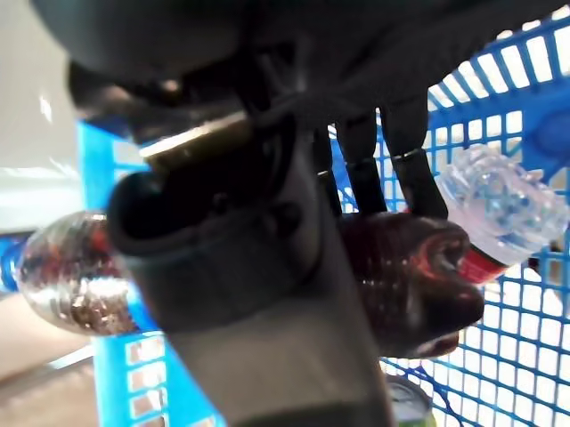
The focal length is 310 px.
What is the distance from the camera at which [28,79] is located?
1.762 feet

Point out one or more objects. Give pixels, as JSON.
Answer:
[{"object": "clear bottle", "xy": [499, 205]}]

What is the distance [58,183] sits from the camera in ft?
1.853
